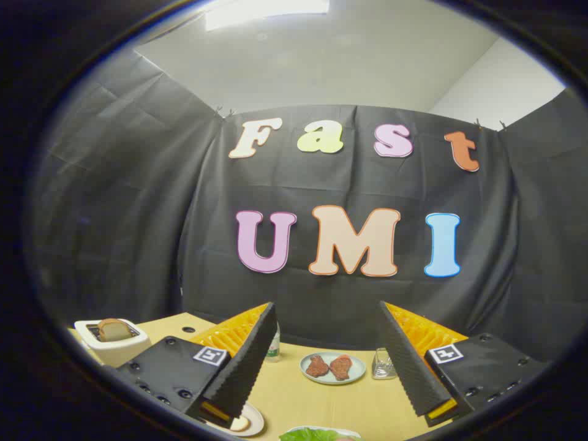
more remote of the point at <267, 139> and the point at <309, 278>: point at <267, 139>
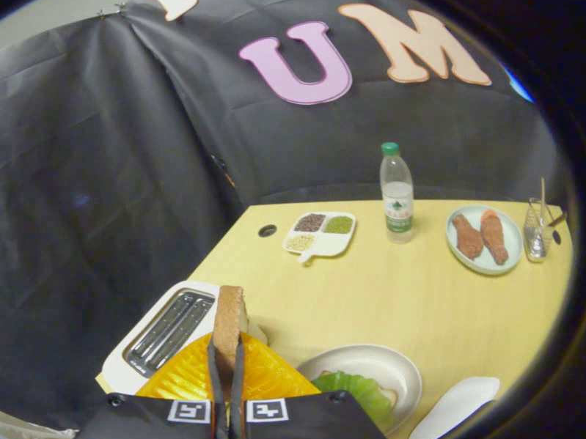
more remote of the point at <374, 124> and the point at <153, 245>: point at <153, 245>
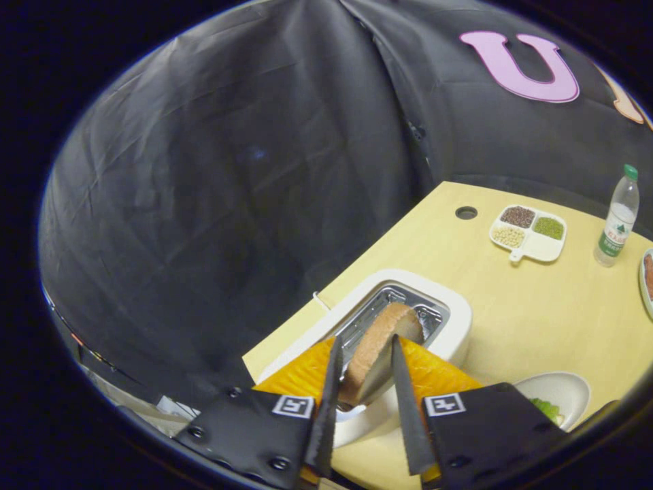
more remote of the point at <247, 354> and the point at <213, 201>: point at <213, 201>
